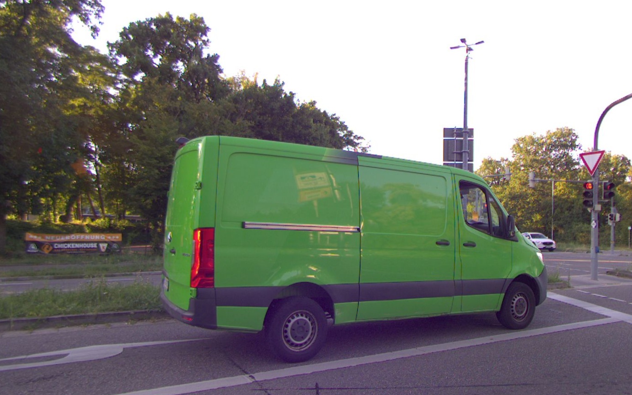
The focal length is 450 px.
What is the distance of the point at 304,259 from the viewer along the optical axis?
4931mm

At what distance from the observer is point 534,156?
242 ft

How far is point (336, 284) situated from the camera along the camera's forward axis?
5102 mm

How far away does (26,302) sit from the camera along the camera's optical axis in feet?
22.4

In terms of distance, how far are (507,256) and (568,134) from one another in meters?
81.9

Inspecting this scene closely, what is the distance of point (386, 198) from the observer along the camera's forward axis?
218 inches

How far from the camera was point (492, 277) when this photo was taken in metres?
6.30

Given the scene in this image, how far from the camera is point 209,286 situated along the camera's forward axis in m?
4.48

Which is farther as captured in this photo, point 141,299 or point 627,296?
point 627,296

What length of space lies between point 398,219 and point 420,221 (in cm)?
36

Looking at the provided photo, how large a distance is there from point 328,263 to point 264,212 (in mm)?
923

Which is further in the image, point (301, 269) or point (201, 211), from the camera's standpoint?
point (301, 269)

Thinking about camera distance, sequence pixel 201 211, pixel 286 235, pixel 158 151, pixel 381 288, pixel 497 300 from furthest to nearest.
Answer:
pixel 158 151 > pixel 497 300 > pixel 381 288 > pixel 286 235 > pixel 201 211

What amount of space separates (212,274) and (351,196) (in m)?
1.81

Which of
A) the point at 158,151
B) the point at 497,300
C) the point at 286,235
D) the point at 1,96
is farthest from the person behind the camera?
the point at 158,151

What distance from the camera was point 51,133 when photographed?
2120 cm

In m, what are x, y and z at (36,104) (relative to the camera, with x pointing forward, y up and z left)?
(18.76, 3.45, 10.89)

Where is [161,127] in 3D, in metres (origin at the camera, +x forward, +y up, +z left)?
(25.88, 3.68, 8.45)

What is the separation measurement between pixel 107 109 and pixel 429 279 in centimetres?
4408

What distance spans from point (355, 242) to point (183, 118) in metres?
28.1

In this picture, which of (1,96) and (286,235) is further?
(1,96)

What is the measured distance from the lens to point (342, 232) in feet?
17.0

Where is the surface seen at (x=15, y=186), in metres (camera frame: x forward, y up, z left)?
(21.96, 0.47, 13.83)
